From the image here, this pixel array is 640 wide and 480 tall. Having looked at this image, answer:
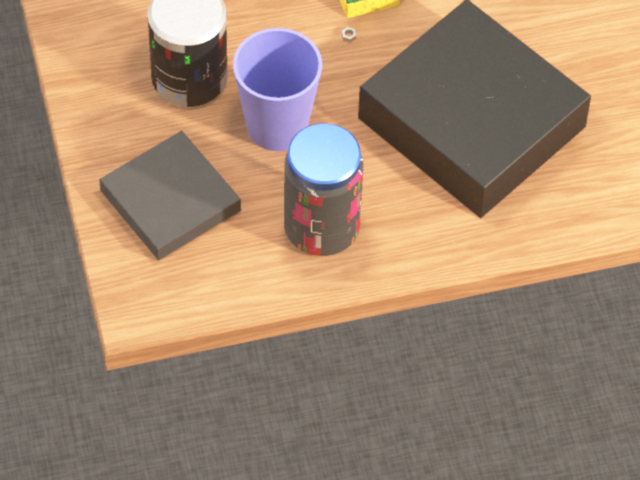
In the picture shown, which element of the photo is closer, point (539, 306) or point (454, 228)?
point (454, 228)

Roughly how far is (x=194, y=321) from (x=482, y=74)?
366mm

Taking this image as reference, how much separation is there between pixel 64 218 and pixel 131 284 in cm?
102.0

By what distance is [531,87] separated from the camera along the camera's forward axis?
2.586m

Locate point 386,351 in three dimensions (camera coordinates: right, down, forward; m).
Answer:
(0.084, 0.140, 3.435)

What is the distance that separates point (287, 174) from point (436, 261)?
17.8 centimetres

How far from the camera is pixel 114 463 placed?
334.5 centimetres

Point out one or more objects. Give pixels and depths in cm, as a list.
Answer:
- box (473,107): 257.3 cm
- can (188,50): 254.9 cm

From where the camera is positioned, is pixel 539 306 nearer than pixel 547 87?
No

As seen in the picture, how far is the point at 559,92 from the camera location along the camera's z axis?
2.584 m

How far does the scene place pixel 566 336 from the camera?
345.1cm

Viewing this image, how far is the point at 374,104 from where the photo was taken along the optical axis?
258.4cm

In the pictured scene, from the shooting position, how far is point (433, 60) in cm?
260.1

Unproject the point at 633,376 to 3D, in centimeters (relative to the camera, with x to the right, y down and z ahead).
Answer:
(39.3, 17.1, 342.2)

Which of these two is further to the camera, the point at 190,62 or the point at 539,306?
the point at 539,306

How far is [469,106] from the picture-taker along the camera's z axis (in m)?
2.573

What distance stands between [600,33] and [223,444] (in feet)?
2.963

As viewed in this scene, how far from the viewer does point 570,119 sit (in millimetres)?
2582
